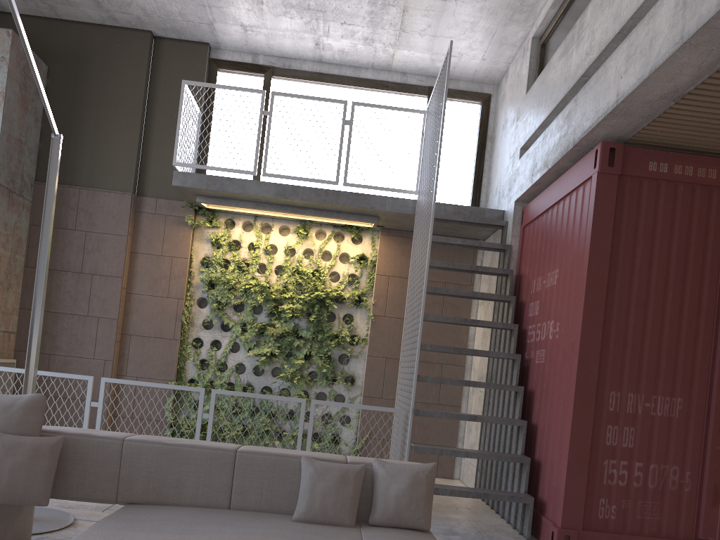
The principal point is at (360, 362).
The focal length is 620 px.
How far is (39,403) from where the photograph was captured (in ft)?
10.8

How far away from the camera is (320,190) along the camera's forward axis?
6.75 metres

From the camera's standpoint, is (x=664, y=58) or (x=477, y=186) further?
(x=477, y=186)

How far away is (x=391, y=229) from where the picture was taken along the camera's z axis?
7596 millimetres

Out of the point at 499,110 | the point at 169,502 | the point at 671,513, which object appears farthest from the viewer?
the point at 499,110

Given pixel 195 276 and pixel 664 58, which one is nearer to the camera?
pixel 664 58

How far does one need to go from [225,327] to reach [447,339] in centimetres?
282

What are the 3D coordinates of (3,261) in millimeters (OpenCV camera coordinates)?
(-3981, -1129, 6892)

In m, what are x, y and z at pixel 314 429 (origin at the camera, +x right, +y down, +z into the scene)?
(-0.57, 0.83, 7.71)

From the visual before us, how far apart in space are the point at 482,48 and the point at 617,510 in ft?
17.5

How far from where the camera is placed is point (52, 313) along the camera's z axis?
7343 millimetres

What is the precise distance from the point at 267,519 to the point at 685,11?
11.6 ft

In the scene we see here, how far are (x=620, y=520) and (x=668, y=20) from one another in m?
3.32

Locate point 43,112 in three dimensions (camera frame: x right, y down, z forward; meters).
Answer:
(-3.79, -3.00, 7.38)

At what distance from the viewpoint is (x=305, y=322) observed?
7723mm

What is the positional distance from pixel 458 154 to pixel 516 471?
14.3 ft

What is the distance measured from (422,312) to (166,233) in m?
3.82

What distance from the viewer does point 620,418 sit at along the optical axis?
4.61 metres

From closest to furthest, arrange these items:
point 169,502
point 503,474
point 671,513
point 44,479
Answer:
point 44,479 → point 169,502 → point 671,513 → point 503,474

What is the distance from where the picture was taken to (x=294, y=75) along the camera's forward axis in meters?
7.77

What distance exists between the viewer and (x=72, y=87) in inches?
291

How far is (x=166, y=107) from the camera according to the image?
7.56m

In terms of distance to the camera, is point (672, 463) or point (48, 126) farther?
point (48, 126)
